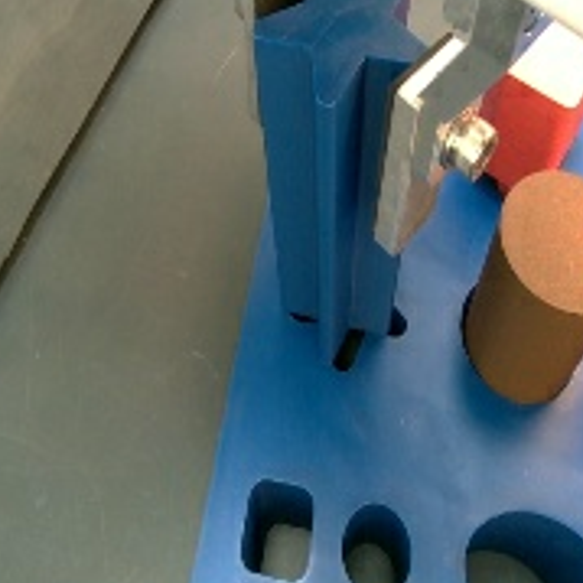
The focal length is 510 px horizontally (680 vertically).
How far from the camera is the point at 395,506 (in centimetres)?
17.4

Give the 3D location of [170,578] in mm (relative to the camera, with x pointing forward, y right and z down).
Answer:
(219, -50, 90)

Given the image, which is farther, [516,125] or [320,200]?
[516,125]

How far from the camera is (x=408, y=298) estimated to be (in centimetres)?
20.5

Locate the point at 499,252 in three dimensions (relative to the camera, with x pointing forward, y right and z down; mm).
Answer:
(155, 64, -9)

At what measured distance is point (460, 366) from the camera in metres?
0.192

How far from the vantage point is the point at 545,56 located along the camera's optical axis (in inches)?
7.20

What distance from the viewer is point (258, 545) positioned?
209 mm

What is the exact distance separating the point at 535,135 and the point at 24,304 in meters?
0.258

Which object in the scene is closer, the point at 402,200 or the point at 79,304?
the point at 402,200

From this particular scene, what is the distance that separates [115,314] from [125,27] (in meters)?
0.166

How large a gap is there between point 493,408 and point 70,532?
0.600 ft

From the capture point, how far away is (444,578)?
0.165m

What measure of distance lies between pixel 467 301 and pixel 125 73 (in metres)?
0.259

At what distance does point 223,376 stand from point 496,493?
5.20 inches

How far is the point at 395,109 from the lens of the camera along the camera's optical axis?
0.355 feet

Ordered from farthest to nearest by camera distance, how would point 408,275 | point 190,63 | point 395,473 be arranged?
1. point 190,63
2. point 408,275
3. point 395,473

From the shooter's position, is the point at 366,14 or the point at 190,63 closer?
the point at 366,14

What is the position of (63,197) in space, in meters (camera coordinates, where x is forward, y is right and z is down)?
(0.306, -0.137, -0.043)

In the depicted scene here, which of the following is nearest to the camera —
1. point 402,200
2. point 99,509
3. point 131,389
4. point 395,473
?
point 402,200

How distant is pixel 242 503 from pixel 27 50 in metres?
0.247

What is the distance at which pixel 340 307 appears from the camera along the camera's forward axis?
17.5 centimetres

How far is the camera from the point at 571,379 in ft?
0.613
